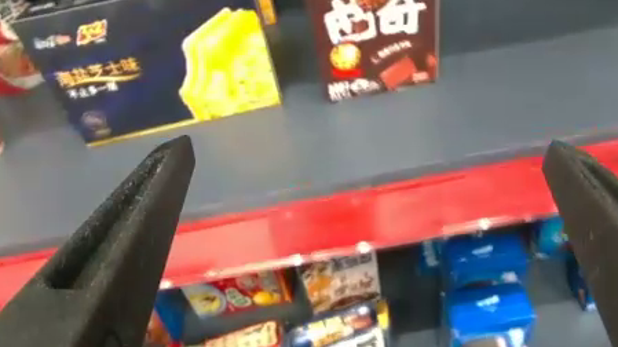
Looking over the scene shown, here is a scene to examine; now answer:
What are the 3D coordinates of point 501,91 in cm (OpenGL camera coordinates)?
(14.3, 6.1, -32.8)

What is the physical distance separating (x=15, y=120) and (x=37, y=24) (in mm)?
148

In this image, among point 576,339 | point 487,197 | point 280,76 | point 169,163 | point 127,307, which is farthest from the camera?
point 576,339

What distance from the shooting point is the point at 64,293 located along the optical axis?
7.7cm

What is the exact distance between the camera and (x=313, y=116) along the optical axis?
0.341 meters

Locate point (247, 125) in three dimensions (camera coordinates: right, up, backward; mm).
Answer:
(-45, 36, -345)

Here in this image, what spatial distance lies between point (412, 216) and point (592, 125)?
0.135 metres

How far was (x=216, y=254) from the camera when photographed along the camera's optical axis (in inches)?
11.28

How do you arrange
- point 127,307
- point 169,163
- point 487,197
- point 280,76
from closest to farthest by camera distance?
point 127,307 < point 169,163 < point 487,197 < point 280,76

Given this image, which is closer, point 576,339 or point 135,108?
point 135,108

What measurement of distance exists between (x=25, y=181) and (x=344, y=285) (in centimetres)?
39.2

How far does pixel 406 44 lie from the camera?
1.041 feet

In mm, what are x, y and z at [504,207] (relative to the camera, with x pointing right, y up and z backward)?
(124, -21, -280)

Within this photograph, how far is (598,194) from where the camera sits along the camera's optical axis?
96mm

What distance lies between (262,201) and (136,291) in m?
0.195

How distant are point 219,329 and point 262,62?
0.445 m

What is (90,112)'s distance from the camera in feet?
1.111

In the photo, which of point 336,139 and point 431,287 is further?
point 431,287

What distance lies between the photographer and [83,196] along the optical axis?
321 millimetres

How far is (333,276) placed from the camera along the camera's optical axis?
0.592 meters

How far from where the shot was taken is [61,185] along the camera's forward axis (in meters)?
0.334

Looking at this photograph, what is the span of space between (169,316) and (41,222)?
339 mm

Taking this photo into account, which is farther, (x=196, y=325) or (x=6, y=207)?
(x=196, y=325)
